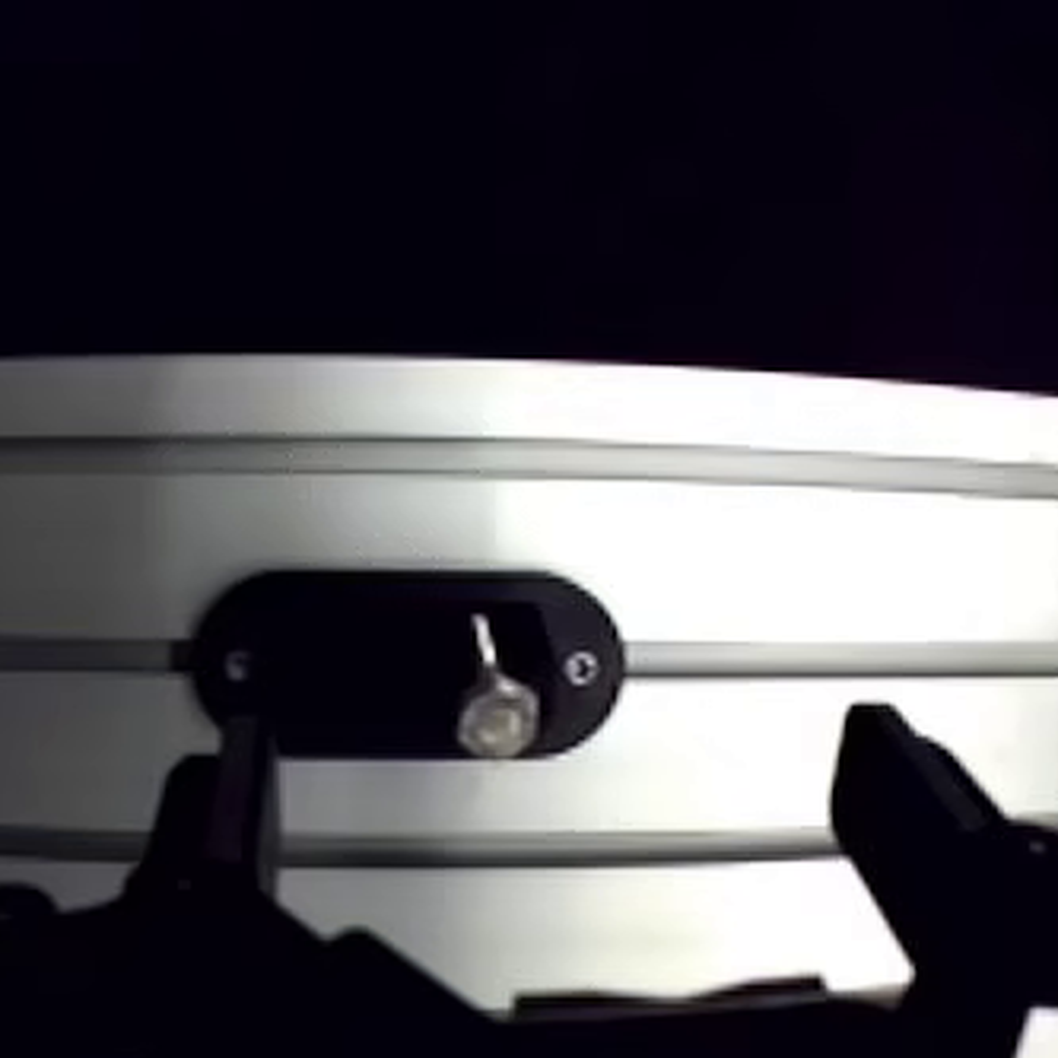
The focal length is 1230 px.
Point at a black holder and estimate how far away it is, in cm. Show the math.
Position in the image: (344, 662)
Endpoints: (401, 570), (401, 757)
Size in pixels = 757 - 570 = 187 px
Physical size ~ 4.5 cm
Depth = focal length * physical size / size in pixels = 1230 * 4.5 / 187 = 29.6 cm
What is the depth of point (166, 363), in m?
0.29
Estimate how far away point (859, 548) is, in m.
0.30
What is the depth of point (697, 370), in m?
0.29
